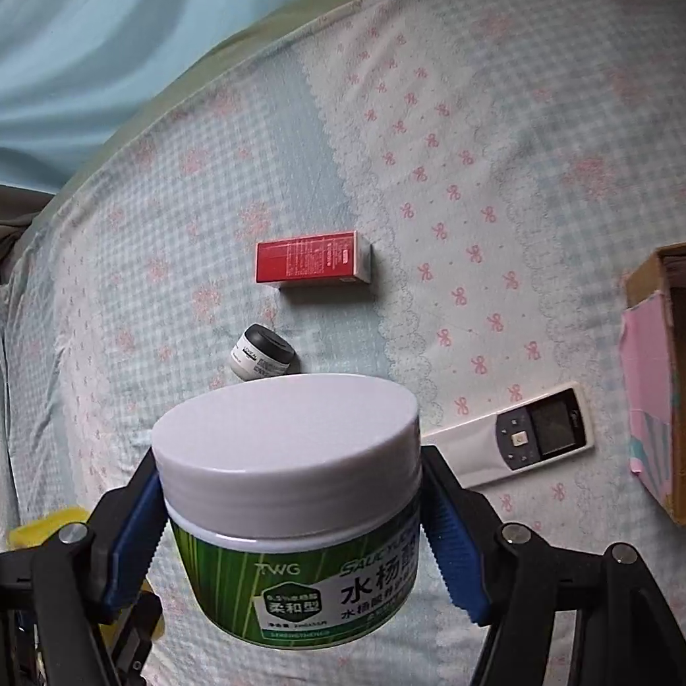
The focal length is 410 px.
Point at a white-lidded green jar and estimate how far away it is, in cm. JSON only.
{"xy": [288, 479], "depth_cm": 7.2}
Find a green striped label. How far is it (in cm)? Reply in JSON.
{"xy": [317, 598], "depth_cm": 7.6}
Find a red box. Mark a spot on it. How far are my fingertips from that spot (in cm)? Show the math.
Where the fingertips would meet: at (296, 459), depth: about 12.9 cm
Red box: at (321, 259), depth: about 36.0 cm
Ahead = object depth - fingertip depth = 36.0 - 12.9 = 23.1 cm
Right of the fingertips: about 2.5 cm
Down from the fingertips: about -11.6 cm
Distance = sqrt(ahead^2 + right^2 + down^2) = sqrt(23.1^2 + 2.5^2 + (-11.6)^2) = 26.0 cm
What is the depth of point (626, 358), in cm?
24.1
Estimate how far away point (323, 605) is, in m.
0.077
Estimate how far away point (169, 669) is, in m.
0.488
